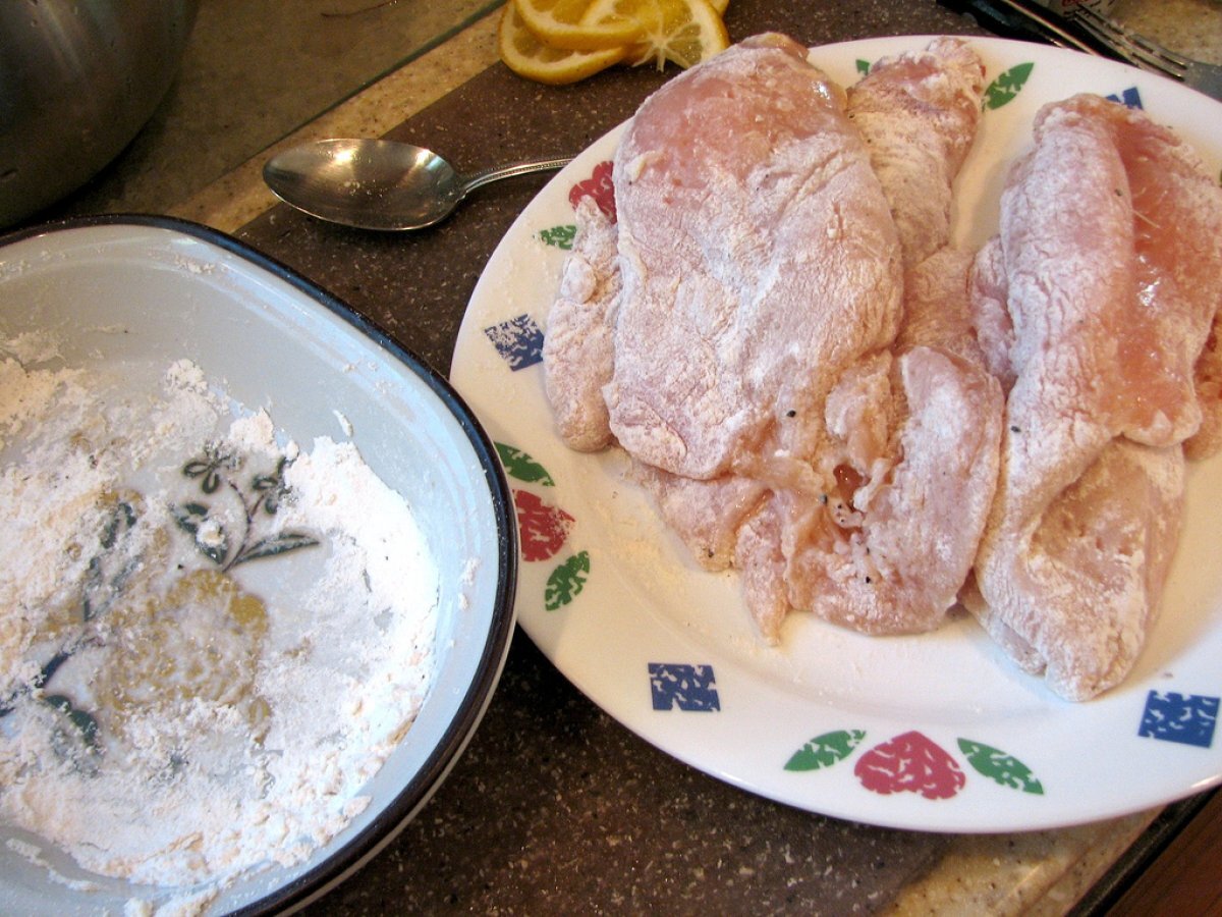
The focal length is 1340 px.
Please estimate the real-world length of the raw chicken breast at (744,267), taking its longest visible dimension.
about 4.9 inches
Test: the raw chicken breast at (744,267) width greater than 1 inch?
yes
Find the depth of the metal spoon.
about 19.3 inches
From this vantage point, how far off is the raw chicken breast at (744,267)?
about 14.9 inches
